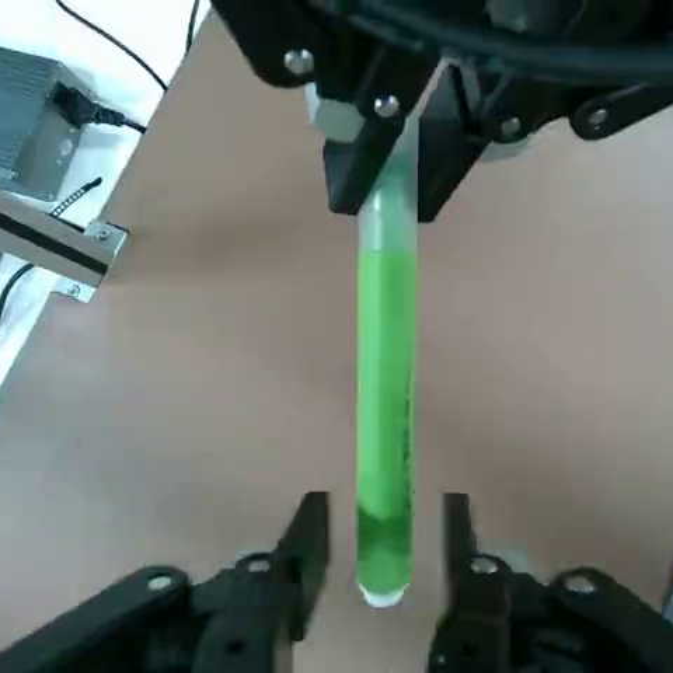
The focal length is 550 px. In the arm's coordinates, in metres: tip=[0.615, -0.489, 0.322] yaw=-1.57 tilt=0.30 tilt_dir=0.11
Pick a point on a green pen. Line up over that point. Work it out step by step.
Green pen: at (389, 218)
Spot straight below the gripper: (388, 520)
Error right in the image ≈ 0.001 m
Error up in the image ≈ 0.084 m
Image right, in the arm's axes = (cos(yaw), sin(yaw)) = (cos(-1.57), sin(-1.57)) = (0.001, -1.000)
Image up, in the arm's axes = (-sin(yaw), cos(yaw)) = (1.000, 0.001)
Move = error right × image right + error up × image up = 0.001 × (0.001, -1.000) + 0.084 × (1.000, 0.001) = (0.084, -0.001) m
Goal = tip + move = (0.615, -0.489) + (0.084, -0.001) = (0.699, -0.490) m
Length of the move = √(0.084² + (-0.001)²) = 0.084 m
Lined up before the move (within 0.02 m)? 0.084 ≥ 0.02, so no
